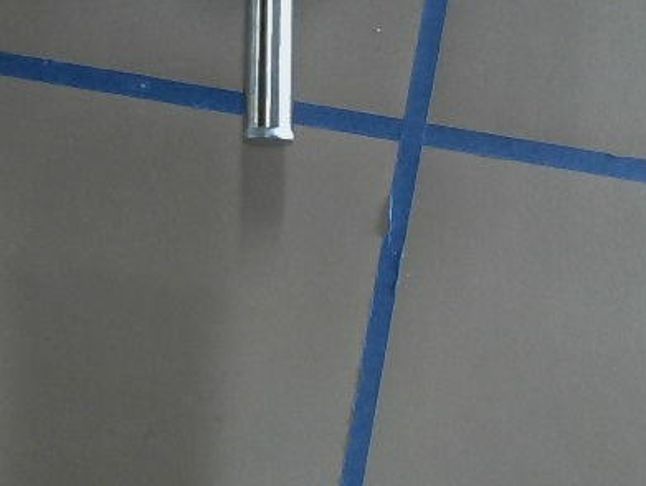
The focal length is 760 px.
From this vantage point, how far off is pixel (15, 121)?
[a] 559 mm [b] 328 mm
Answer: [b]
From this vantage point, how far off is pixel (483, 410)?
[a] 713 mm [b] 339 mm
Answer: [b]
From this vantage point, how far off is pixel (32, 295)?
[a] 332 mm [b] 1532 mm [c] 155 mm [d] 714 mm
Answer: [a]
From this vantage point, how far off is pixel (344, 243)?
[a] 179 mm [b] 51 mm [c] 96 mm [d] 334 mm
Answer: [d]
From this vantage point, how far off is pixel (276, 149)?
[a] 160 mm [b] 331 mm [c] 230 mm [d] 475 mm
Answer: [b]
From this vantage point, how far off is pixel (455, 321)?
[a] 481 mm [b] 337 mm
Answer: [b]
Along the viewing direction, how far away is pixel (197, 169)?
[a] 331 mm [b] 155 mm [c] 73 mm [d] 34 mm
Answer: [a]
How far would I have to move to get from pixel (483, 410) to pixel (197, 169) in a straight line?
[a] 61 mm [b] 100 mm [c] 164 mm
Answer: [c]
